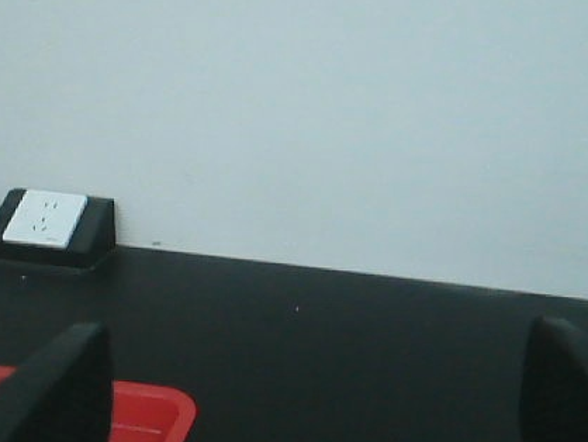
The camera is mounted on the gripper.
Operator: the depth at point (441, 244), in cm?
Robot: 92.6 centimeters
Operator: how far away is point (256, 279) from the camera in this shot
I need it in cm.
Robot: 91.7 centimeters
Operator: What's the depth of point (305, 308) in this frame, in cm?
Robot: 84.5 centimeters
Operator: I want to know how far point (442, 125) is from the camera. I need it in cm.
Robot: 86.6 centimeters
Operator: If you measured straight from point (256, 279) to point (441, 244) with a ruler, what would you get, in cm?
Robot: 24.8 centimeters
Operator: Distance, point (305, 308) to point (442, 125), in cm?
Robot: 28.3 centimeters
